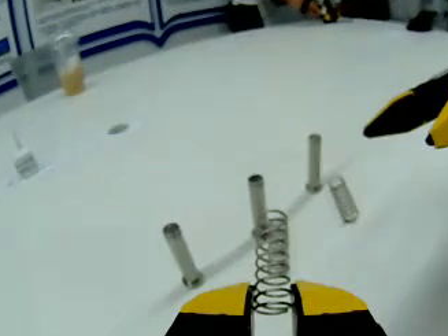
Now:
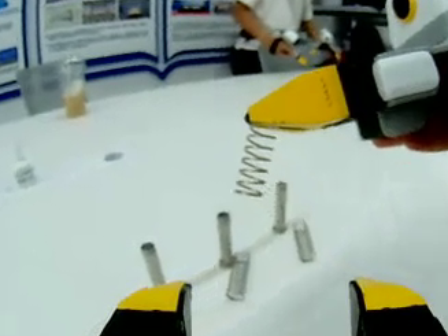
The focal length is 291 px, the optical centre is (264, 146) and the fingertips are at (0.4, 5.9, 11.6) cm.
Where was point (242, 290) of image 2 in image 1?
[285, 262]
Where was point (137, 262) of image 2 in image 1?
[162, 247]
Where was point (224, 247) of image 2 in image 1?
[257, 215]
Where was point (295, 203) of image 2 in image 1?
[327, 157]
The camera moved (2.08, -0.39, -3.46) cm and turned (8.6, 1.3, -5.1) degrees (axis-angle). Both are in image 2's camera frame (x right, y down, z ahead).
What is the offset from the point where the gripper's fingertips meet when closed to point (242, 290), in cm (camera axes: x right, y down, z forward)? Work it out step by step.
Same point in image 1: (285, 262)
Lens distortion: too large to triangulate
Depth ~ 23.0 cm
Right of the camera ~ -1.9 cm
Down from the camera ~ 12.5 cm
From the fingertips = (right, down, depth) - fingertips = (-1.9, 12.5, 23.0) - (0.4, 5.9, 11.6) = (-2.3, 6.6, 11.4) cm
Would the fingertips close on that exact spot? no
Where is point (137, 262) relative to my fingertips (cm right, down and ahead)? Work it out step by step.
Same point in image 1: (162, 247)
Lens distortion: too large to triangulate
Depth ~ 25.4 cm
Right of the camera ~ -12.6 cm
Down from the camera ~ 11.5 cm
From the fingertips = (right, down, depth) - fingertips = (-12.6, 11.5, 25.4) - (0.4, 5.9, 11.6) = (-13.0, 5.6, 13.8) cm
Would the fingertips close on that exact spot? no
